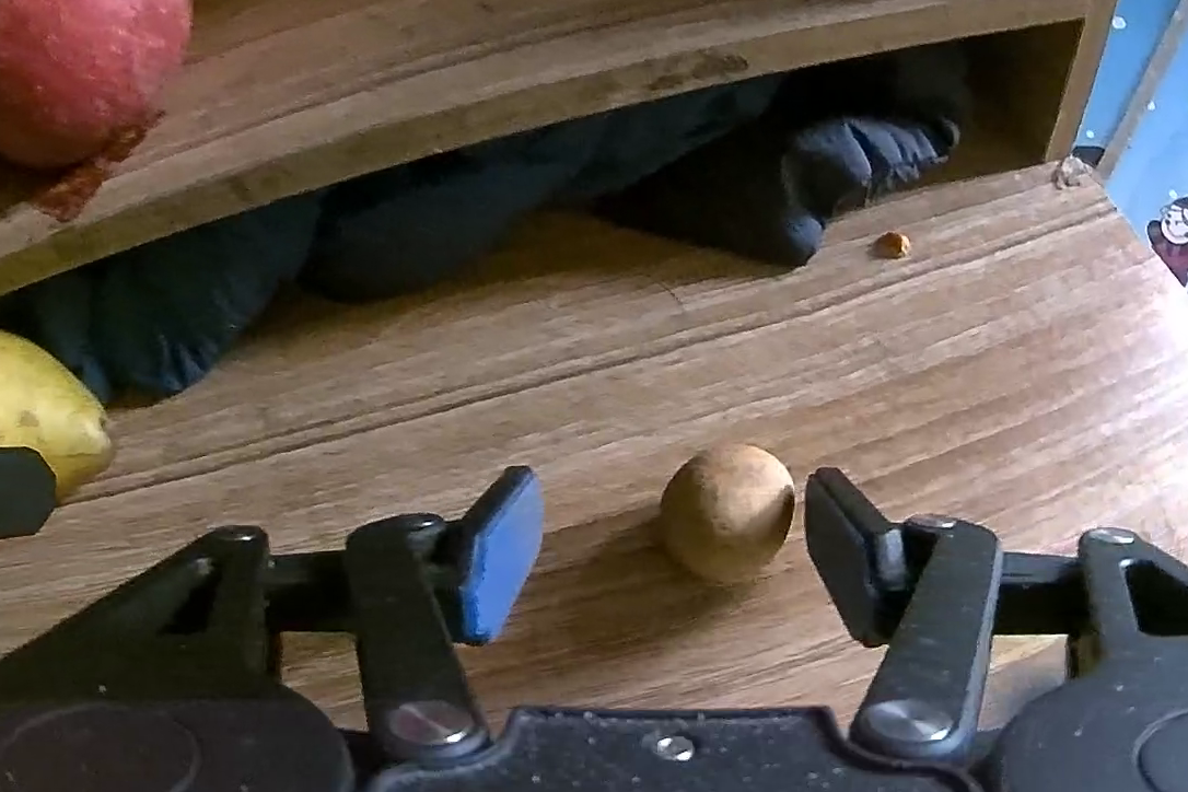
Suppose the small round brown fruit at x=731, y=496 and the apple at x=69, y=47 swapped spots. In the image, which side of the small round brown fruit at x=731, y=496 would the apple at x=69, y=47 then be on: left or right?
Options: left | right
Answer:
right
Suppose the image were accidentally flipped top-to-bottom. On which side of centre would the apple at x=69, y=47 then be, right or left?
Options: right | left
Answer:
left
